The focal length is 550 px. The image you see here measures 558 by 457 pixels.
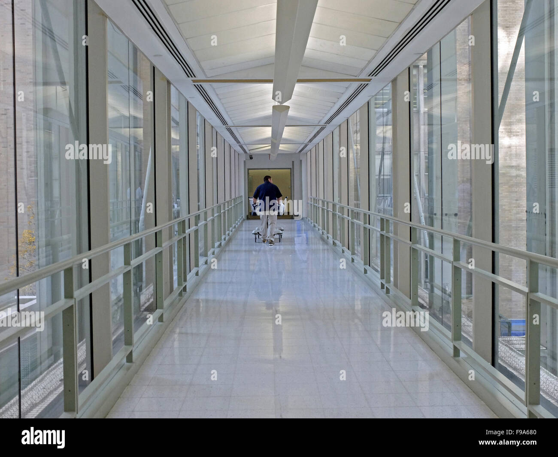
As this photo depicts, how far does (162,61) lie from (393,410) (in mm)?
3670

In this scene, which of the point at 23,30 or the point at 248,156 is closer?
the point at 23,30

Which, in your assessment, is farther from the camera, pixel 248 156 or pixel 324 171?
pixel 248 156

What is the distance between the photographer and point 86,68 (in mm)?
3434

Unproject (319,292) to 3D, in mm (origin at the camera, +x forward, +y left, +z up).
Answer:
(6129, -445, -714)

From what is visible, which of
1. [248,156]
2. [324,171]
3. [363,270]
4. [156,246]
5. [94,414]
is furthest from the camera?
[248,156]

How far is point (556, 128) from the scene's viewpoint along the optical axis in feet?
10.4

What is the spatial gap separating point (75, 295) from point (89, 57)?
5.81 feet

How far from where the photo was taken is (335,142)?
12.1 meters

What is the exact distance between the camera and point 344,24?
4.54m

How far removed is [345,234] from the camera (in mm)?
9430

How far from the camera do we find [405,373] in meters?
3.49

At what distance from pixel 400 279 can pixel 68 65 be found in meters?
4.02

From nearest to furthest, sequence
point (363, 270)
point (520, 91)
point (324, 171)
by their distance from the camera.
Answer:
1. point (520, 91)
2. point (363, 270)
3. point (324, 171)

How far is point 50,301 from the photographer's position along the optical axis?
119 inches

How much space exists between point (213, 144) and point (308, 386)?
9.06 m

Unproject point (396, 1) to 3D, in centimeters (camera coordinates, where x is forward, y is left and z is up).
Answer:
(371, -79, 153)

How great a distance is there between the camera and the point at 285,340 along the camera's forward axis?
4.29 m

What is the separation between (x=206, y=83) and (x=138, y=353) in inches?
141

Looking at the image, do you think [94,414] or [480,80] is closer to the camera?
[94,414]

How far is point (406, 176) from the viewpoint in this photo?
5887mm

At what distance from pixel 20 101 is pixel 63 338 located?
120 cm
